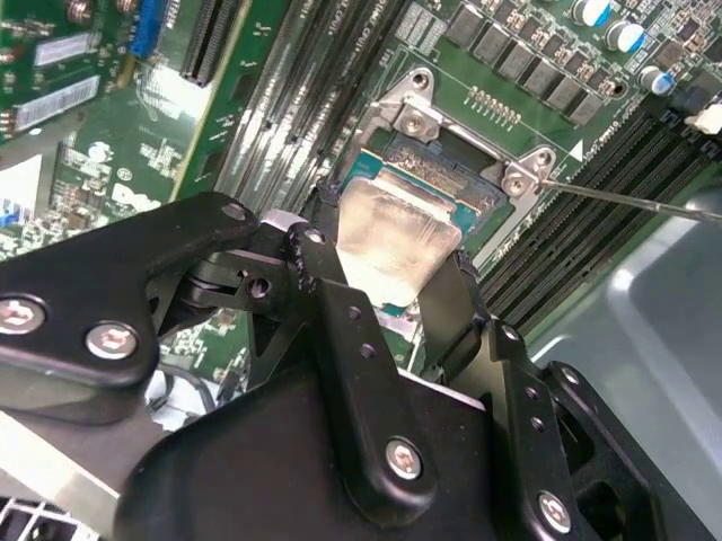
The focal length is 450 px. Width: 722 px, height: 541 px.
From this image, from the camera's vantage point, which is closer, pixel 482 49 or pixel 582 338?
pixel 482 49

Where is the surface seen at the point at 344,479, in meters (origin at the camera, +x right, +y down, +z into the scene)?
(-0.002, 0.029, 0.062)

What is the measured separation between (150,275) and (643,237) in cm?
19.2

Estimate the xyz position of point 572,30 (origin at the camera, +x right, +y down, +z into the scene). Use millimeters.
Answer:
(69, -77, 143)

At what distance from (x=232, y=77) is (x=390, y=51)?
0.053m

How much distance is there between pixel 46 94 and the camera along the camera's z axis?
10.9 cm

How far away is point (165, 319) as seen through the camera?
0.094m

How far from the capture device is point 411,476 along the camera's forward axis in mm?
61

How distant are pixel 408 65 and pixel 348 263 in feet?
0.230

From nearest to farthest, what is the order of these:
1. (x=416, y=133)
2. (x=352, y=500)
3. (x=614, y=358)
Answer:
1. (x=352, y=500)
2. (x=416, y=133)
3. (x=614, y=358)

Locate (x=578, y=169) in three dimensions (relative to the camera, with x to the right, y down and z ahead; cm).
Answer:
(8.4, -3.8, 17.1)

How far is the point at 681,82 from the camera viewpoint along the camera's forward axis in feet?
0.483

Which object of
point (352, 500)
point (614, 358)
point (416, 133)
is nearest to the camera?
point (352, 500)

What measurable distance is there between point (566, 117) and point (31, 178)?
0.200 metres

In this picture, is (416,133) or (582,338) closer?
(416,133)

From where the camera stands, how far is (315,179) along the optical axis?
175mm

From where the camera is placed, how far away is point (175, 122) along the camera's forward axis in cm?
16.5

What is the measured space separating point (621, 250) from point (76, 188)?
0.230 meters

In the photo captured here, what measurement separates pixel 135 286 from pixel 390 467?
47mm

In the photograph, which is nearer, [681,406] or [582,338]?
[681,406]

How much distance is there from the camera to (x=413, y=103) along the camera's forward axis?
154mm

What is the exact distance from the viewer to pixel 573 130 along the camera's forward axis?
0.532 ft

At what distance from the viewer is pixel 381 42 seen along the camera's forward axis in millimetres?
147
